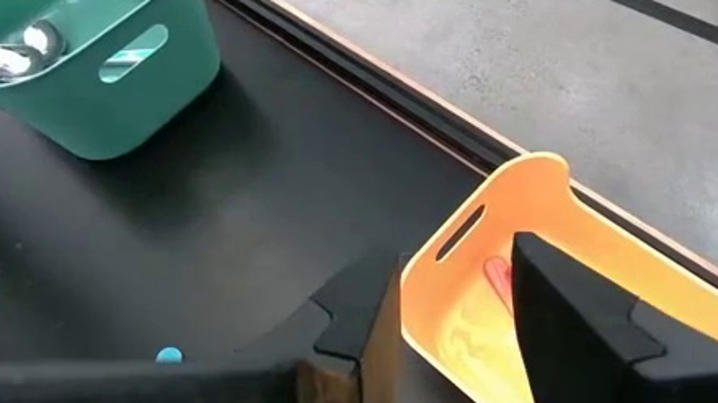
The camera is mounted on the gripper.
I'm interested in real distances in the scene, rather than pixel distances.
Estimate the distance that separates the spot at pixel (237, 380) and the spot at pixel (211, 258).
Answer:
38.6 cm
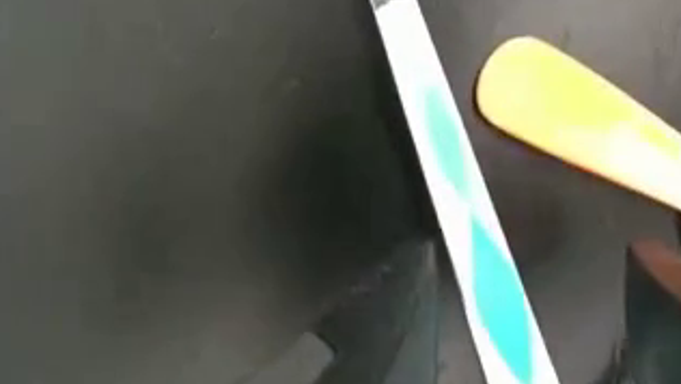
Estimate the distance that separates the spot at pixel (263, 104) and the spot at pixel (65, 229).
Answer:
3.9 cm
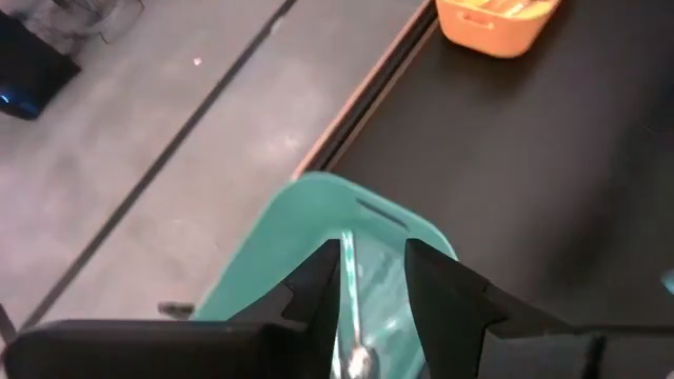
Estimate the distance that separates the spot at pixel (22, 220) and the spot at pixel (27, 84).
Answer:
81.7 cm
